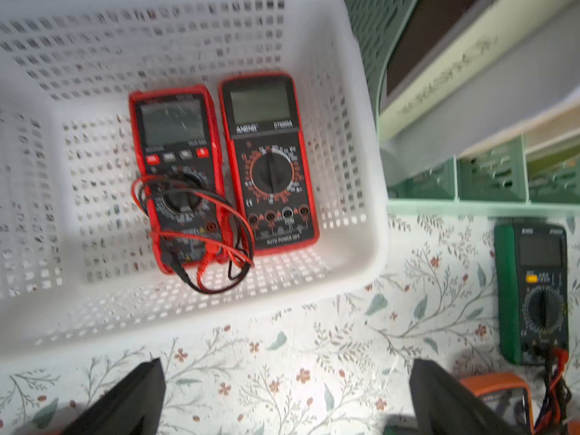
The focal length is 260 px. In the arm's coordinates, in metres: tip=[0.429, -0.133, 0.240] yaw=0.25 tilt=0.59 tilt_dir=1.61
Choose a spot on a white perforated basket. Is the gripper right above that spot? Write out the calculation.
White perforated basket: pixel (41, 282)
Going straight down, the gripper lands at: (263, 308)
Offset right in the image ~ -0.201 m
Offset up in the image ~ 0.016 m
Image right, in the arm's axes = (cos(yaw), sin(yaw)) = (cos(0.25), sin(0.25)) = (0.969, 0.247)
Image up, in the arm's axes = (-sin(yaw), cos(yaw)) = (-0.247, 0.969)
Move = offset right * image right + offset up * image up = -0.201 * (0.969, 0.247) + 0.016 * (-0.247, 0.969) = (-0.199, -0.034) m
Goal = tip + move = (0.429, -0.133) + (-0.199, -0.034) = (0.230, -0.167) m
Distance to move = sqrt((-0.199)**2 + (-0.034)**2) = 0.202 m
Lined up (within 0.02 m)? 0.202 >= 0.02, so no
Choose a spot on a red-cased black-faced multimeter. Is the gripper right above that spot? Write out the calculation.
Red-cased black-faced multimeter: pixel (175, 129)
Going straight down, the gripper lands at: (263, 308)
Offset right in the image ~ -0.083 m
Offset up in the image ~ 0.154 m
Image right, in the arm's axes = (cos(yaw), sin(yaw)) = (cos(0.25), sin(0.25)) = (0.969, 0.247)
Image up, in the arm's axes = (-sin(yaw), cos(yaw)) = (-0.247, 0.969)
Move = offset right * image right + offset up * image up = -0.083 * (0.969, 0.247) + 0.154 * (-0.247, 0.969) = (-0.118, 0.129) m
Goal = tip + move = (0.429, -0.133) + (-0.118, 0.129) = (0.311, -0.004) m
Distance to move = sqrt((-0.118)**2 + 0.129**2) = 0.175 m
Lined up (within 0.02 m)? 0.175 >= 0.02, so no
